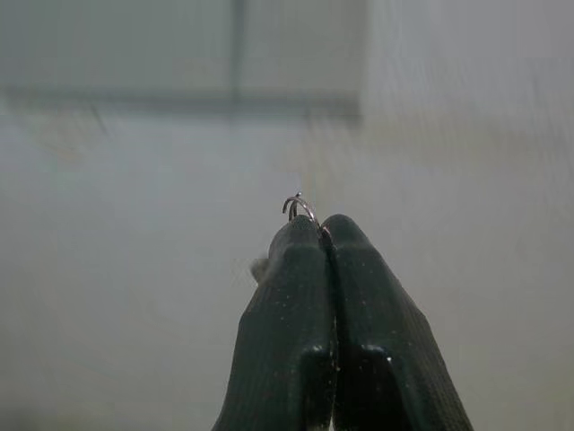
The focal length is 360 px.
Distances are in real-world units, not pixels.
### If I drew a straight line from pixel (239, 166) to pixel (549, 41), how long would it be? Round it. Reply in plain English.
It comes to 20 centimeters.

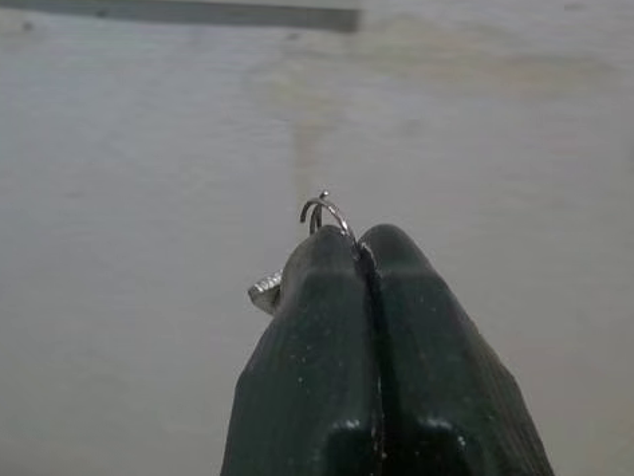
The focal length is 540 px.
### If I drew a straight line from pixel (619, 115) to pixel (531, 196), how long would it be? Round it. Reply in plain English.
It comes to 6 centimeters.

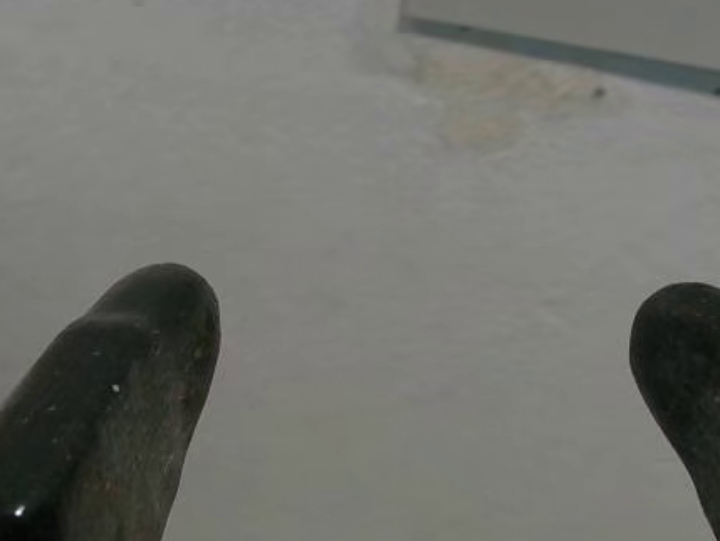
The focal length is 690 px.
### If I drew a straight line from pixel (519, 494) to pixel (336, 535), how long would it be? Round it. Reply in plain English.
It comes to 12 centimeters.

